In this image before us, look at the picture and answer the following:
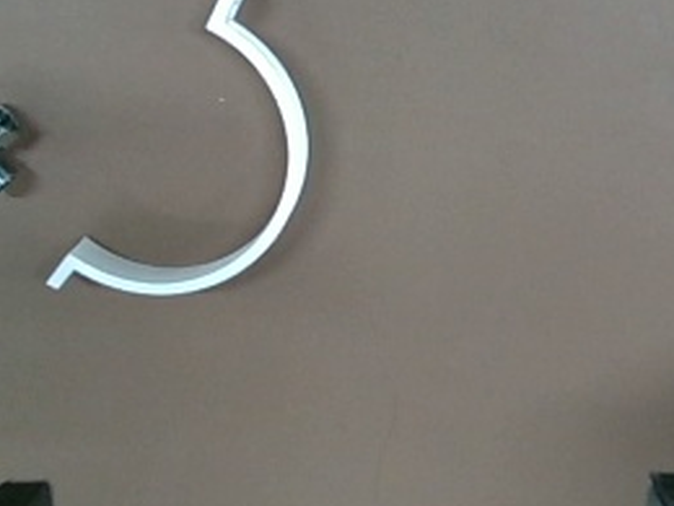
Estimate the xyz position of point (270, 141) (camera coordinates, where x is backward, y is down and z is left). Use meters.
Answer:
(-0.563, -0.063, 0.036)

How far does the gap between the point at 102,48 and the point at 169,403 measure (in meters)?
0.210

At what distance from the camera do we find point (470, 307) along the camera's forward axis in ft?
1.901

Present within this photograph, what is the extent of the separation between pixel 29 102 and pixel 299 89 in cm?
15.1

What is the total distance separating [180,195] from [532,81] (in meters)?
0.208

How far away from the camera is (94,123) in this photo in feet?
1.866

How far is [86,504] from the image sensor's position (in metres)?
0.638

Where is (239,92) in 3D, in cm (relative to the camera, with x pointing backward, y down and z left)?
(-55.6, -9.0, 5.3)

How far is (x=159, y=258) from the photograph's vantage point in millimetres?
588

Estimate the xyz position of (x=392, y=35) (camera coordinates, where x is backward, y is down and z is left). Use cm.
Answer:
(-53.8, -11.9, -3.0)

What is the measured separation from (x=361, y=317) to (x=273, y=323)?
0.167ft

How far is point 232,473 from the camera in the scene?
62.4cm

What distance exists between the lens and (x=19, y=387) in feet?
2.035

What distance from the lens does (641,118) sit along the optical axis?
1.766 feet

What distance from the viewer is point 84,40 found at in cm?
55.6

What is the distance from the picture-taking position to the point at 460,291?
577 mm
